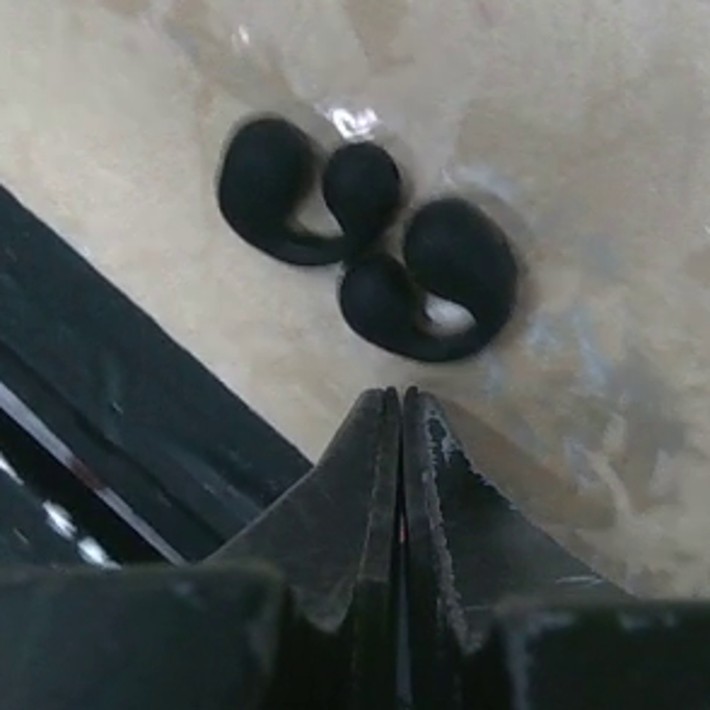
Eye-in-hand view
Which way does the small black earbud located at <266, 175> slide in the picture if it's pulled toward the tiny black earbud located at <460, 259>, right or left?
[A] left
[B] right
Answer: B
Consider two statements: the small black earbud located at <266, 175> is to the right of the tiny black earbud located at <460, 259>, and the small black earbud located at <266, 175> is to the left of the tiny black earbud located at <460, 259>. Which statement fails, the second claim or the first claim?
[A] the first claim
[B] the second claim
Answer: A
